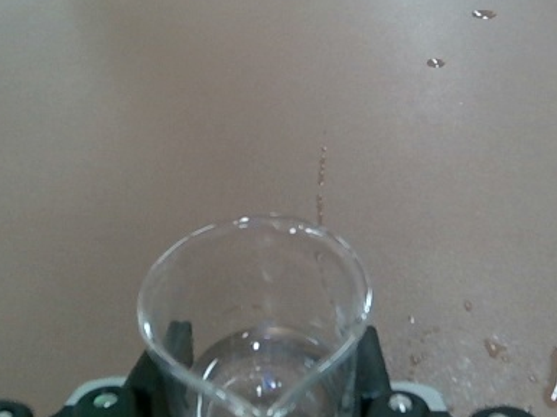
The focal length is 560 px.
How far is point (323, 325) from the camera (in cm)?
17.6
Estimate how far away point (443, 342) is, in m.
0.178
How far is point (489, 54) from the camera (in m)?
0.316
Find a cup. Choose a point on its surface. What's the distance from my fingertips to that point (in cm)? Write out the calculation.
Where the fingertips would meet: at (271, 354), depth ≈ 16.4 cm
Cup: at (254, 306), depth ≈ 18.2 cm
Ahead = object depth − fingertip depth = 18.2 − 16.4 = 1.8 cm
Right of the fingertips ≈ -0.7 cm
Down from the fingertips ≈ -0.9 cm
Straight-line distance = √(ahead² + right² + down²) = √(1.8² + (-0.7)² + (-0.9)²) = 2.1 cm
